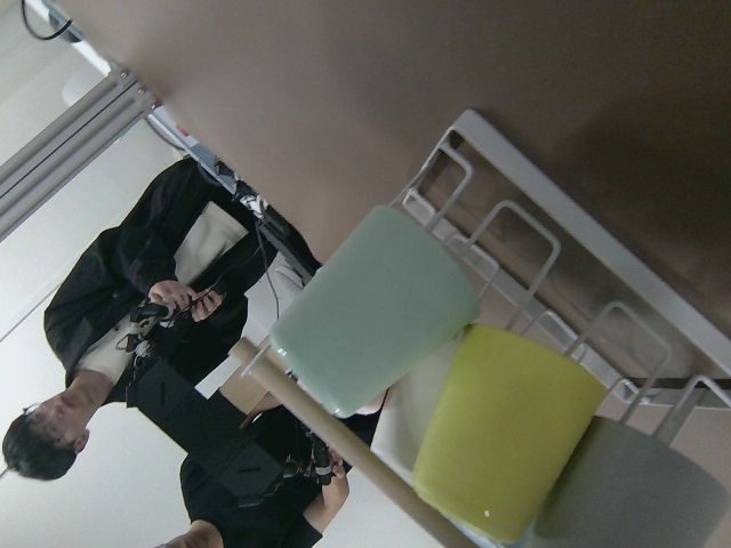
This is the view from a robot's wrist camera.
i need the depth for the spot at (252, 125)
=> 0.548 m
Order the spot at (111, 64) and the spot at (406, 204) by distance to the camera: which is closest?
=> the spot at (406, 204)
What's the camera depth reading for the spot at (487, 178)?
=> 0.321 m
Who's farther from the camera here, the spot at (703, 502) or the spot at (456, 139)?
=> the spot at (456, 139)
